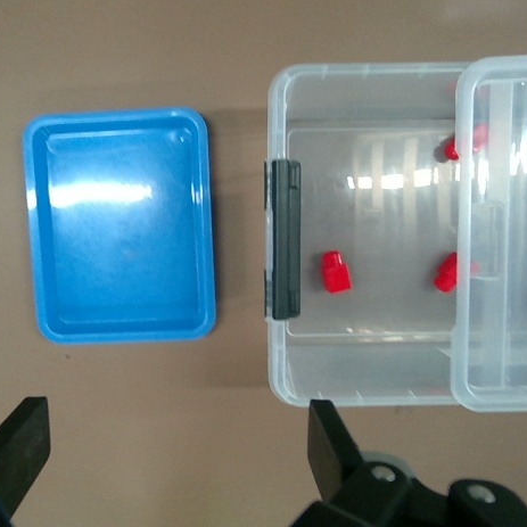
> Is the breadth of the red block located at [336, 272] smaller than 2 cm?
no
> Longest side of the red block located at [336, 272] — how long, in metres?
0.061 m
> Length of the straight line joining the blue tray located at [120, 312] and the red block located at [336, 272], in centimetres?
32.5 cm
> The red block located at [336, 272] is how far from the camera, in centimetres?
62.3 cm
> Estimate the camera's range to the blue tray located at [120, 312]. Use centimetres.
67.4 cm
